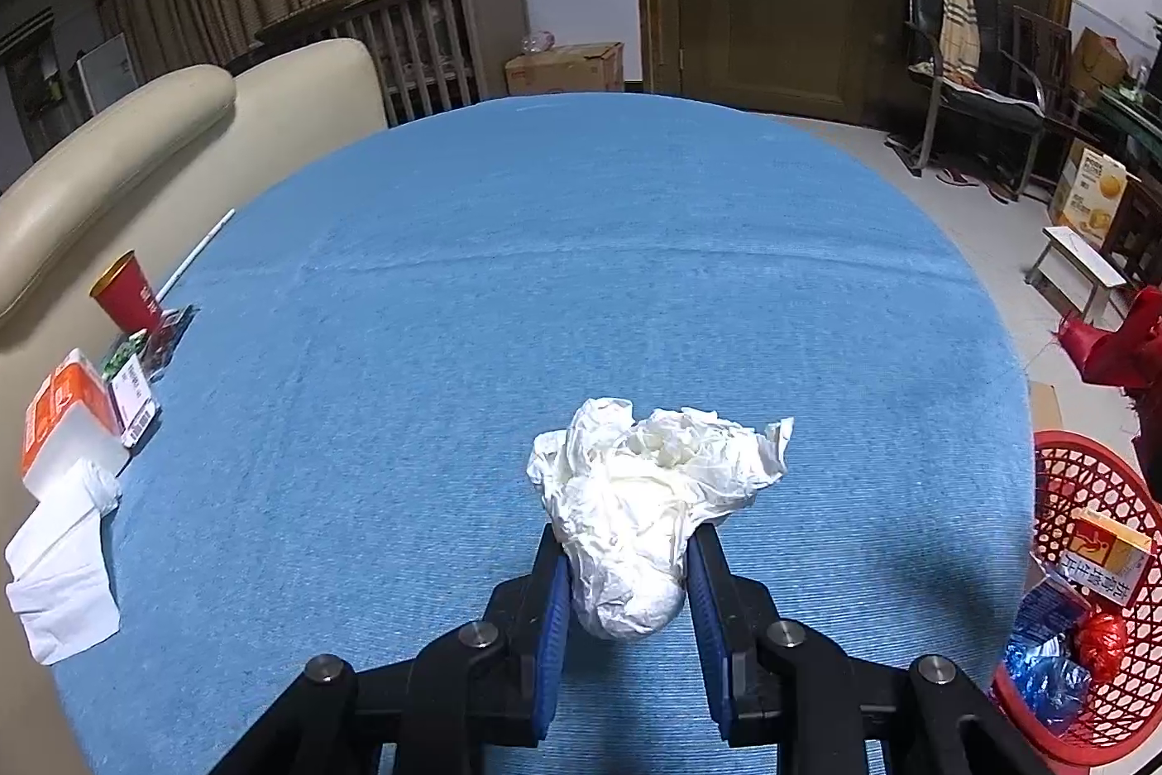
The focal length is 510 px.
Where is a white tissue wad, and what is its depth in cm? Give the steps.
Pixel: (626, 492)
Opposite edges: (638, 638), (663, 410)
Apparent size = √((663 − 638)² + (638 − 410)²) = 229 px
Real size ≈ 5.6 cm
Depth = focal length × real size / apparent size = 510 × 5.6 / 229 = 12.5 cm
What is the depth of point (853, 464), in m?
0.220
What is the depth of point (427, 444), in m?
0.244
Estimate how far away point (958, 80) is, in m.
1.452
